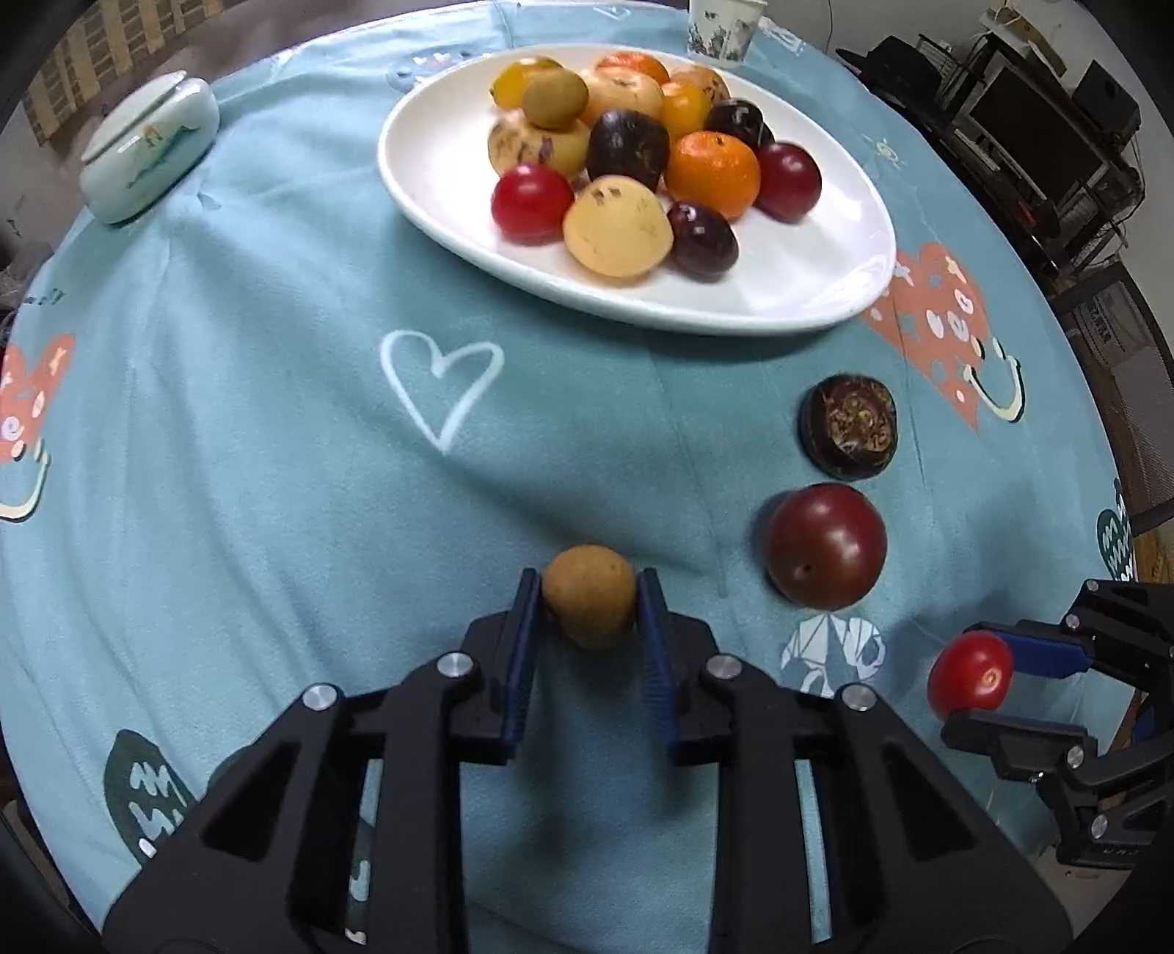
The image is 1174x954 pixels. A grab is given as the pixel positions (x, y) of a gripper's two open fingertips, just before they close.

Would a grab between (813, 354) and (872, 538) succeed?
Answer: No

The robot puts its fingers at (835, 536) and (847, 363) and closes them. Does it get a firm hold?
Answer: No

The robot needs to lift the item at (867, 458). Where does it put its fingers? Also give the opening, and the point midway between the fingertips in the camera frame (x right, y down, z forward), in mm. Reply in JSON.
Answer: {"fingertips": [[761, 432], [908, 449]], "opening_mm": 75, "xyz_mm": [97, -9, 150]}

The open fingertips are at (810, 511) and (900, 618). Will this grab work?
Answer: No

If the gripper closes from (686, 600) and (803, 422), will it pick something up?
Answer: No

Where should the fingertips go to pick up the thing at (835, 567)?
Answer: [[787, 464], [828, 644]]

